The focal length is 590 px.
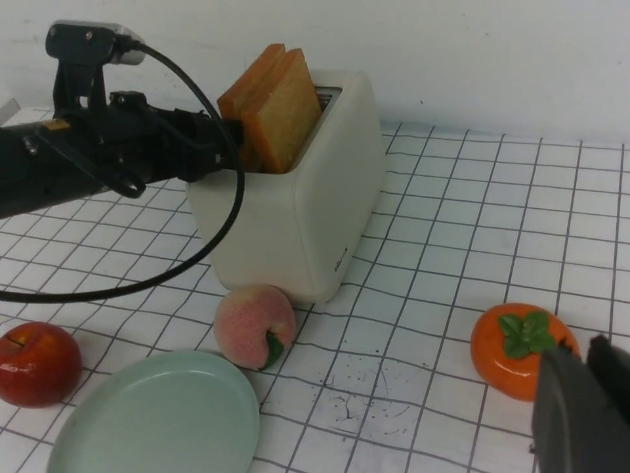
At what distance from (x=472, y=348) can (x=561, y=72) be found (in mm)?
374

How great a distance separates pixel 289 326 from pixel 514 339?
8.09 inches

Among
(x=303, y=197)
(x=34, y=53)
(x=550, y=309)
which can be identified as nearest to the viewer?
(x=303, y=197)

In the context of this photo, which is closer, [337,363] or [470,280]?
[337,363]

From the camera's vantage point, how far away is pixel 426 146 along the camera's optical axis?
0.786 meters

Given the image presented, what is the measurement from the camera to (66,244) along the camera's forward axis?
78.2 cm

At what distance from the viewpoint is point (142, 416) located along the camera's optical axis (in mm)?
564

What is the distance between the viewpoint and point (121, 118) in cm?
44.5

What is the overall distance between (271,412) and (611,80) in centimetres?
52.1

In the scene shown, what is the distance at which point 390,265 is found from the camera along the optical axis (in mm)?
642

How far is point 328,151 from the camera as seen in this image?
54.8cm

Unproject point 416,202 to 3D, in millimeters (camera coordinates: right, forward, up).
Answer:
(122, 708, 41)

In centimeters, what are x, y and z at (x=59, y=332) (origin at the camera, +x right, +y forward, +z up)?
(-24.6, 58.9, -9.2)

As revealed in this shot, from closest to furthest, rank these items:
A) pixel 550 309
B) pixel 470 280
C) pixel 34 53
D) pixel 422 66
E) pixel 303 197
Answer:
1. pixel 303 197
2. pixel 550 309
3. pixel 470 280
4. pixel 422 66
5. pixel 34 53

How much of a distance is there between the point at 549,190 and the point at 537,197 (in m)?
0.018

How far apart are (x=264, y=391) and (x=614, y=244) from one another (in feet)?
1.250

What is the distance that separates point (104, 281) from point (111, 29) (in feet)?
1.206

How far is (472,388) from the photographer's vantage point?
0.516 meters

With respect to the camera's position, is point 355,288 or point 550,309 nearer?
point 550,309

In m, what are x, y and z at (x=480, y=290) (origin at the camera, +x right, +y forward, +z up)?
(0.166, 0.591, -0.055)

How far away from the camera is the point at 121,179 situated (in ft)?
1.456

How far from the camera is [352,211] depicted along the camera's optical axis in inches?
24.16
